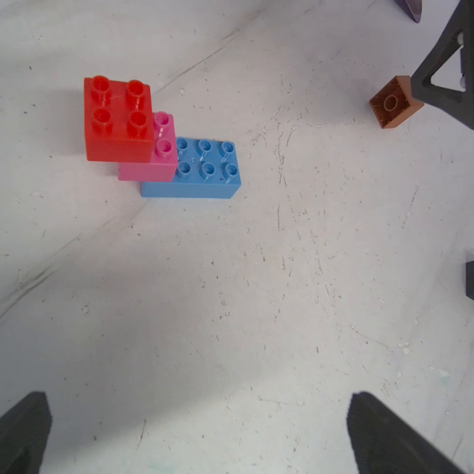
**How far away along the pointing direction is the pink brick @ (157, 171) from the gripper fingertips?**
107 mm

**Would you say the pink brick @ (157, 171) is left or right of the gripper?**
Left

